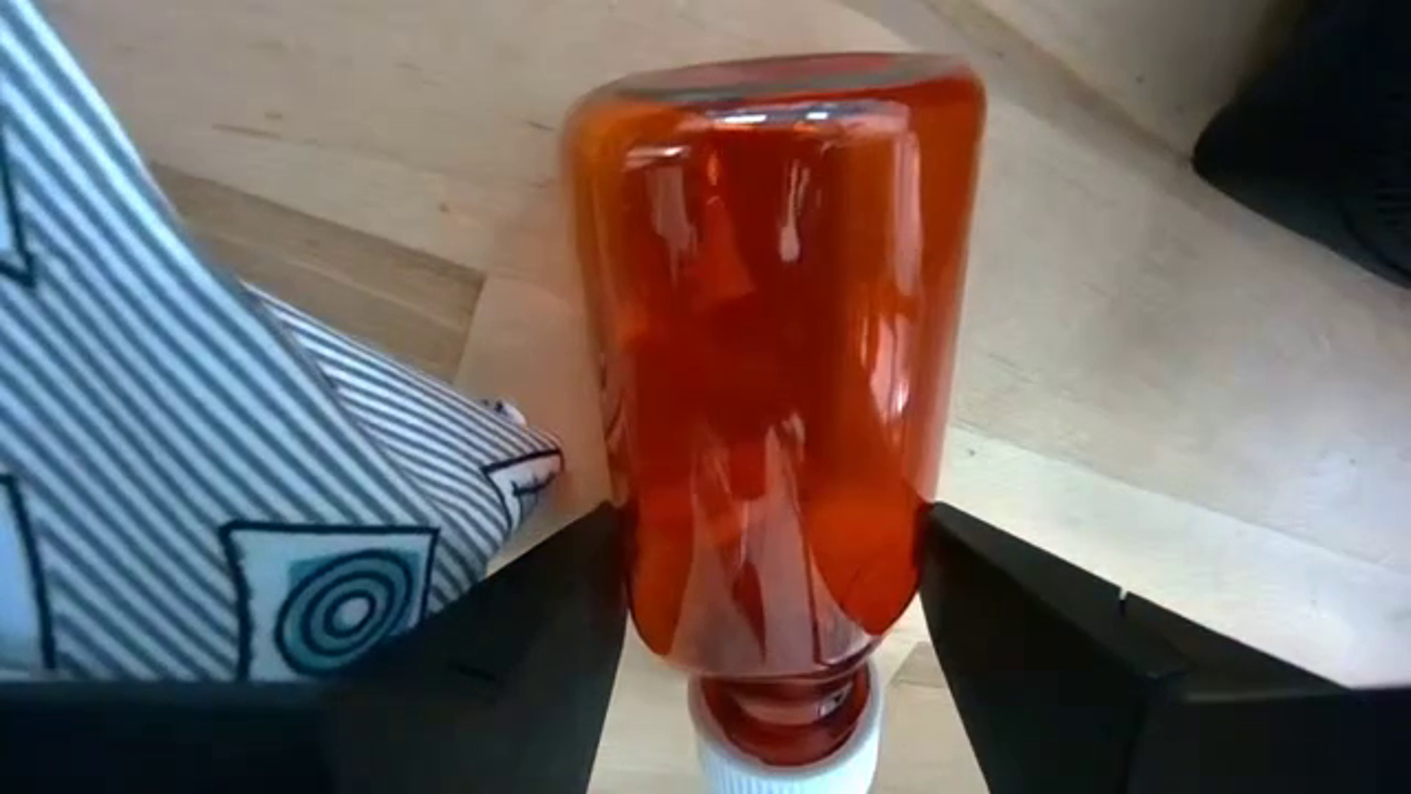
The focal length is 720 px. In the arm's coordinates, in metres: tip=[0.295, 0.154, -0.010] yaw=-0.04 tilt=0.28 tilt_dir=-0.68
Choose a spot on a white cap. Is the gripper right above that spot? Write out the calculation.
White cap: pixel (854, 759)
Where the gripper would land: (777, 527)
Offset right in the picture ~ 0.004 m
Offset up in the picture ~ -0.019 m
Picture right, in the arm's axes = (cos(yaw), sin(yaw)) = (cos(-0.04), sin(-0.04)) = (0.999, -0.040)
Picture up, in the arm's axes = (-sin(yaw), cos(yaw)) = (0.040, 0.999)
Move = offset right * picture right + offset up * picture up = 0.004 * (0.999, -0.040) + (-0.019) * (0.040, 0.999) = (0.003, -0.019) m
Target = tip + move = (0.295, 0.154) + (0.003, -0.019) = (0.298, 0.135) m
Length of the move = sqrt(0.003**2 + (-0.019)**2) = 0.019 m
Lined up (within 0.02 m)? 0.019 < 0.02, so yes
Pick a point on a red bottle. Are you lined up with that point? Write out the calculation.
Red bottle: pixel (772, 175)
Where the gripper would land: (777, 527)
Offset right in the picture ~ -0.007 m
Offset up in the picture ~ 0.056 m
Picture right, in the arm's axes = (cos(yaw), sin(yaw)) = (cos(-0.04), sin(-0.04)) = (0.999, -0.040)
Picture up, in the arm's axes = (-sin(yaw), cos(yaw)) = (0.040, 0.999)
Move = offset right * picture right + offset up * picture up = -0.007 * (0.999, -0.040) + 0.056 * (0.040, 0.999) = (-0.005, 0.056) m
Target = tip + move = (0.295, 0.154) + (-0.005, 0.056) = (0.290, 0.210) m
Length of the move = sqrt((-0.005)**2 + 0.056**2) = 0.056 m
Lined up (within 0.02 m)? 0.056 >= 0.02, so no
